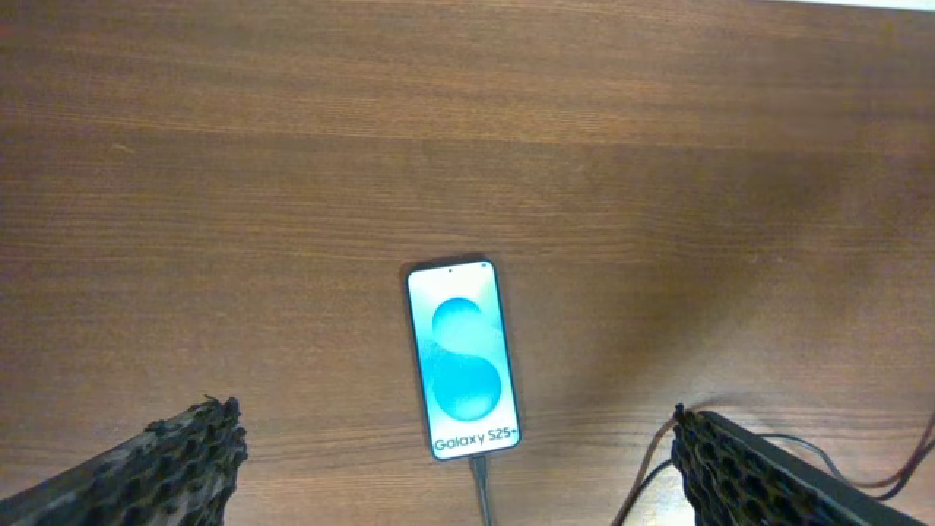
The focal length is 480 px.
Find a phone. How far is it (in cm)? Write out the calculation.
Pixel: (456, 313)
Edges: (448, 264), (477, 453)
Size in pixels = √((477 - 448)² + (453 - 264)²) = 191 px
Real size ≈ 15.8 cm
Depth = focal length · real size / size in pixels = 480 · 15.8 / 191 = 39.7 cm
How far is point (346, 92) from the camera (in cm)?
39.9
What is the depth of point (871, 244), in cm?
45.4
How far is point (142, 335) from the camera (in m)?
0.371
